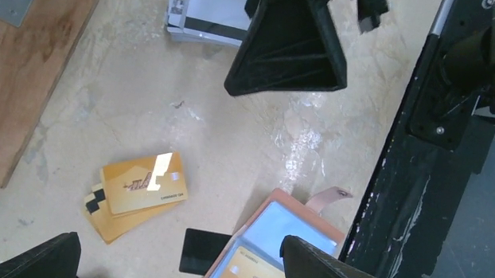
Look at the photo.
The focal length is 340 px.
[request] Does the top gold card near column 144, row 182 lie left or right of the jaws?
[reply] Left
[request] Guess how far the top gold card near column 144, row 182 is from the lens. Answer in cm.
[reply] 37.7 centimeters
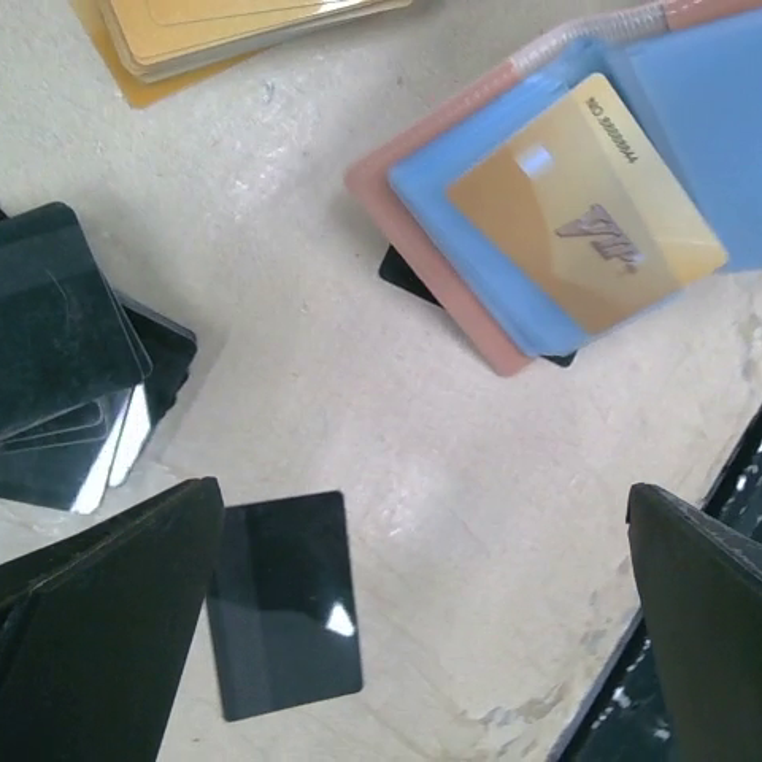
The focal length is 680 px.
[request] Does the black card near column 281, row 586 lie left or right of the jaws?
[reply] Left
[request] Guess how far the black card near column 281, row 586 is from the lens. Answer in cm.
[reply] 25.4 centimeters
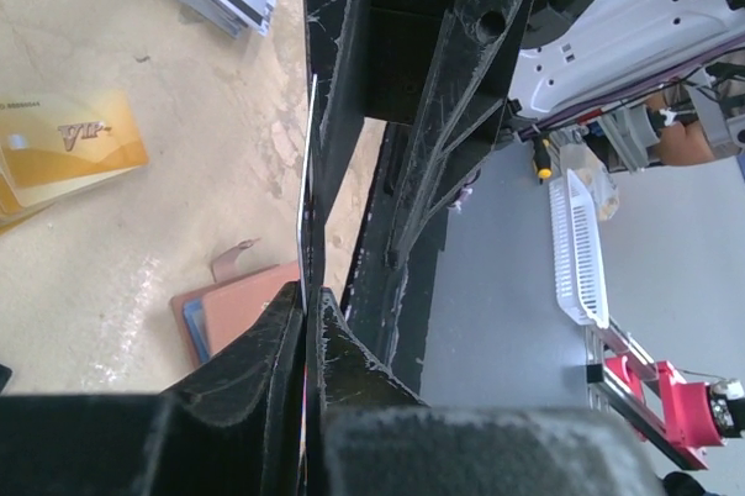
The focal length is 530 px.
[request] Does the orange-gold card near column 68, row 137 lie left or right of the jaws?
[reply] Left
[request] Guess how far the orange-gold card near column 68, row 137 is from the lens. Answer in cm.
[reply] 31.3 centimeters
